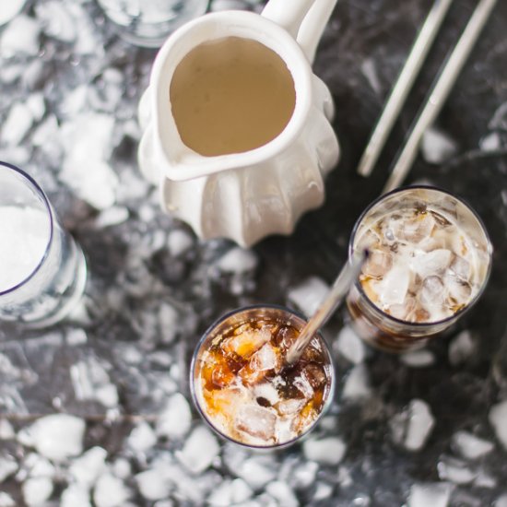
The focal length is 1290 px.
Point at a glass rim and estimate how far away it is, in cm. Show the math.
Location: (194, 377)
Endpoints: (201, 336), (319, 419)
Apparent size = √((319 - 201)² + (419 - 336)²) = 144 px
Real size ≈ 7.4 cm
Distance from the camera = focal length · real size / apparent size = 1290 · 7.4 / 144 = 66.3 cm
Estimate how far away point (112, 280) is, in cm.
72.6
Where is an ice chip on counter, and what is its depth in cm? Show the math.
Location: (58, 436)
Endpoints: (31, 436), (83, 435)
Apparent size = √((83 - 31)² + (436 - 435)²) = 52 px
Real size ≈ 2.9 cm
Distance from the camera = focal length · real size / apparent size = 1290 · 2.9 / 52 = 71.9 cm
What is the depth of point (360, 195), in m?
0.720
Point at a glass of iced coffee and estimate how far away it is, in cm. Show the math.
Location: (417, 267)
Endpoints: (382, 348), (446, 192)
Apparent size = √((446 - 382)² + (348 - 192)²) = 169 px
Real size ≈ 8.9 cm
Distance from the camera = focal length · real size / apparent size = 1290 · 8.9 / 169 = 67.9 cm
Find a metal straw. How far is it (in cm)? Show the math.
Location: (327, 306)
Endpoints: (287, 363), (365, 250)
Apparent size = √((365 - 287)² + (363 - 250)²) = 137 px
Real size ≈ 6.5 cm
Distance from the camera = focal length · real size / apparent size = 1290 · 6.5 / 137 = 61.2 cm
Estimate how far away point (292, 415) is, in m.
0.677
